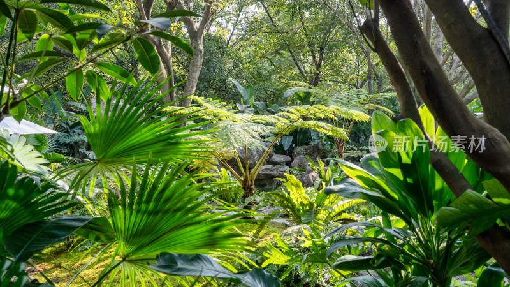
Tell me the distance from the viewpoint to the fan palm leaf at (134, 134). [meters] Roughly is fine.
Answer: 2.1
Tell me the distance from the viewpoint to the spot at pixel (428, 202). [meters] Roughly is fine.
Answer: 2.0
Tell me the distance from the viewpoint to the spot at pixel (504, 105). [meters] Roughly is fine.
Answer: 1.6
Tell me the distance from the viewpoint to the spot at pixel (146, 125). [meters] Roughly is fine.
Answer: 2.1
